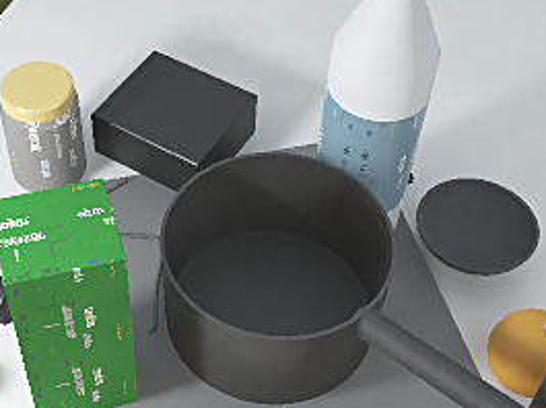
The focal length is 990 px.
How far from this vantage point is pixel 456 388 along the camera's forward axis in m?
0.637

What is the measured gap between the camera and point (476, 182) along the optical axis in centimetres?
85.7

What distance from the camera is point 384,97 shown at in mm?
702

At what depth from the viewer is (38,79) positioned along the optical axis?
31.15 inches

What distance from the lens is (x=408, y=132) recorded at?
2.428 feet

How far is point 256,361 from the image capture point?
68.8cm

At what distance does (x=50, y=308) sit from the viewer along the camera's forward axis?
0.604 metres

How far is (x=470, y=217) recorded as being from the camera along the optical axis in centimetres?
85.9

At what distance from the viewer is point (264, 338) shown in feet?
2.171

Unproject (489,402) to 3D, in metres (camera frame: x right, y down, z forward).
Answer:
(0.132, 0.122, 0.625)
